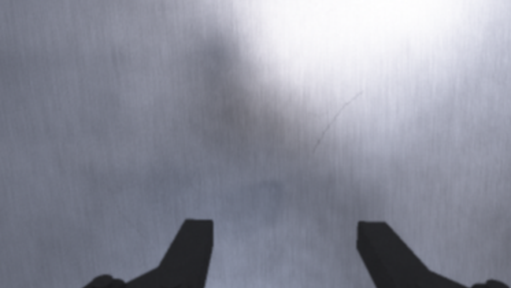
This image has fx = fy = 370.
* **point 502,172 lateral position vs fingertips:** right 10.9 cm
* **TCP approach distance point 502,172:** 6.2 cm
* **lateral move to align with point 115,195:** left 7.7 cm
* **TCP to point 115,195 along tool axis:** 5.9 cm
